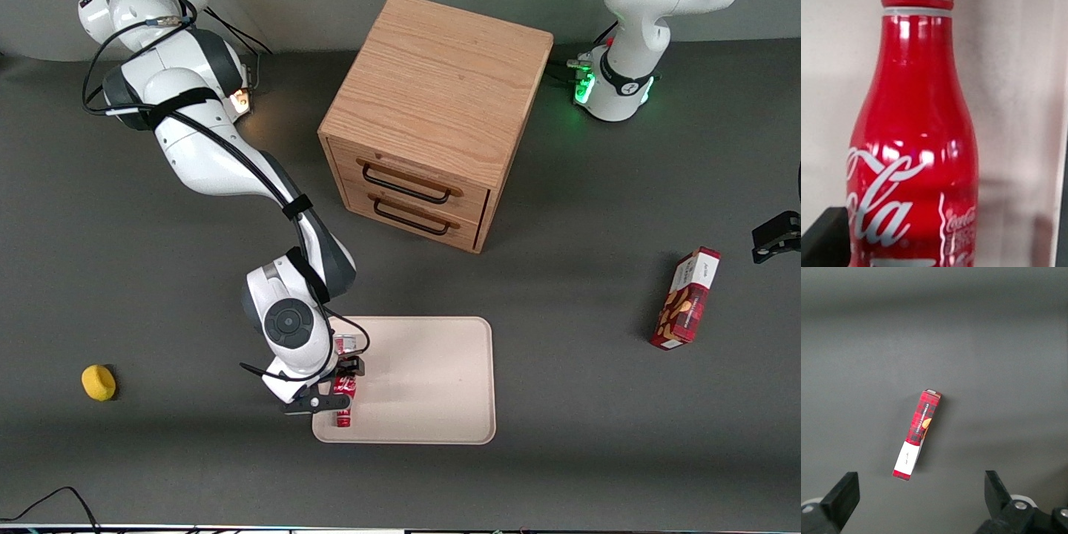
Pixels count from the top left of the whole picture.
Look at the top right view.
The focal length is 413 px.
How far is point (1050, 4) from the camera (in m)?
0.195
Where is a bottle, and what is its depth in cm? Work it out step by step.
Position in the image: (911, 169)
Opposite edges: (850, 143), (976, 143)
Apparent size = 976 - 850 = 126 px
Actual size ~ 4.6 cm
Distance from the camera = focal length * actual size / apparent size = 413 * 4.6 / 126 = 15.1 cm
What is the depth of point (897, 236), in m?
0.139
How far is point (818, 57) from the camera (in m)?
0.193
